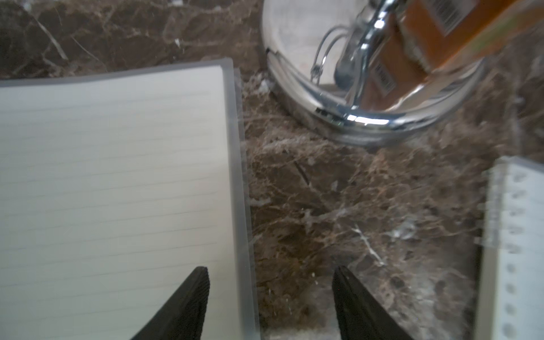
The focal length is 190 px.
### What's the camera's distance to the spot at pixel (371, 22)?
11.2 centimeters

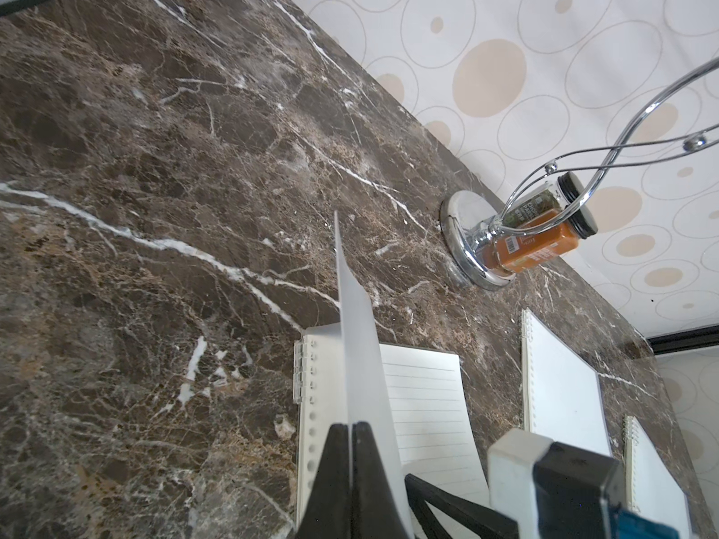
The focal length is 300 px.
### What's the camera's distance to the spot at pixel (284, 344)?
22.7 centimeters

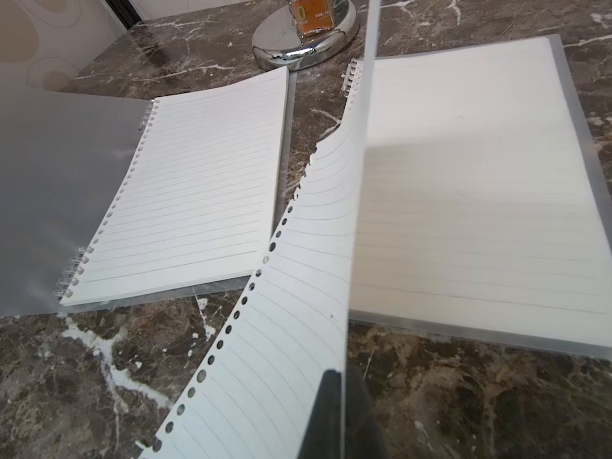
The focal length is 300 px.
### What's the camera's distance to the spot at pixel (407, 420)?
14.6 centimeters

